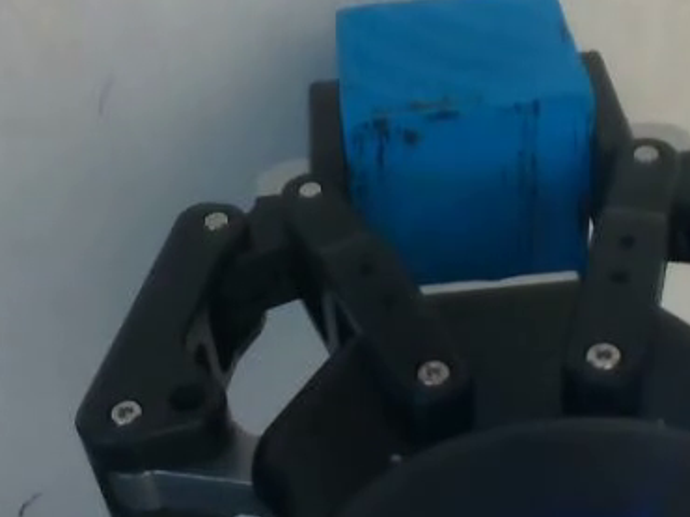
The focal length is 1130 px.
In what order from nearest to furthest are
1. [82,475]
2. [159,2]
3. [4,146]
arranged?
[159,2]
[4,146]
[82,475]

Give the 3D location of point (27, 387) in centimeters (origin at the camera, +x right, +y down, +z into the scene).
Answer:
(-10.8, 4.4, 38.2)

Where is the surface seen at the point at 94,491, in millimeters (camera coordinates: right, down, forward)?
(-91, 85, 412)

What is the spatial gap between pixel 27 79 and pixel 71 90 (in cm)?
1.2

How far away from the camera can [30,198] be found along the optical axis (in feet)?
1.11

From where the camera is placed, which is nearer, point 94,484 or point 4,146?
point 4,146

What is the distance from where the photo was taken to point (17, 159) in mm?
331

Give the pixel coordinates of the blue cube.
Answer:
(465, 125)

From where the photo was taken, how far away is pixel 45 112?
32.3 cm

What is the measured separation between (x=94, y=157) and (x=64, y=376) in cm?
8.7

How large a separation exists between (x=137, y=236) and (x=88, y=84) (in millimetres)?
52

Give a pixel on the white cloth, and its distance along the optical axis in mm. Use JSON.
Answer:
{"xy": [2, 90], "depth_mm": 318}

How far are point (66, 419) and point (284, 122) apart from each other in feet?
0.46

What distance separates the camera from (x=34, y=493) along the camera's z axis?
411 mm

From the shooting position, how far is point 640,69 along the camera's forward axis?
322 millimetres

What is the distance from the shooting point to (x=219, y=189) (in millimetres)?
339

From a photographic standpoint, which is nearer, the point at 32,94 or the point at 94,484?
the point at 32,94

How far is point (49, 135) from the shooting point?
32.7cm

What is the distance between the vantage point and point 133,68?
0.32 metres
